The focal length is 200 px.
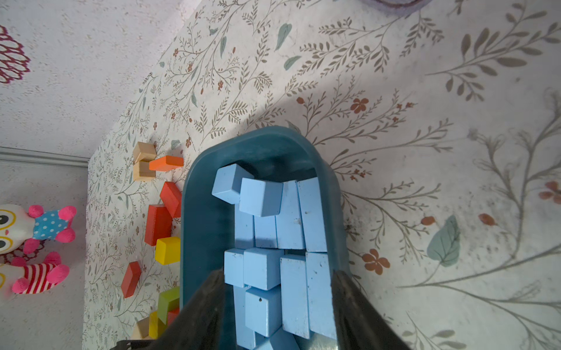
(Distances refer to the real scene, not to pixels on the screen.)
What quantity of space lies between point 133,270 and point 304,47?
0.476 m

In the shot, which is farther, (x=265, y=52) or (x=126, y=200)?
(x=126, y=200)

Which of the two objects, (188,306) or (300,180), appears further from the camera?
(300,180)

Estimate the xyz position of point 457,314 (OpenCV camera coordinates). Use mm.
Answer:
(118, 89, 129)

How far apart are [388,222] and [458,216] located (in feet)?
0.140

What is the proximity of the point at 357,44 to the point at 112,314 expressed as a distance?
684mm

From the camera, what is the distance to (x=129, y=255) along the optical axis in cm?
43.3

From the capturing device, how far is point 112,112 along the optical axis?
1.910ft

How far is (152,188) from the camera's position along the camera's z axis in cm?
39.9

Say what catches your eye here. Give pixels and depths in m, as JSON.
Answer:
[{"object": "dark teal tub", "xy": [207, 182], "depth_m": 0.222}]

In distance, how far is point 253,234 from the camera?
0.208 metres

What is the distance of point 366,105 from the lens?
17.5cm

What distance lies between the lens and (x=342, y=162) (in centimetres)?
18.2

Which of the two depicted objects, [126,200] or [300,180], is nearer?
[300,180]

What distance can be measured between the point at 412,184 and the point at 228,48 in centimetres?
29.8

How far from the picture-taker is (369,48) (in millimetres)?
178

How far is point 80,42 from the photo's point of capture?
40.5 cm

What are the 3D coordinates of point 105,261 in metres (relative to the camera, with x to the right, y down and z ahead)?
(-0.454, 0.222, 0.514)
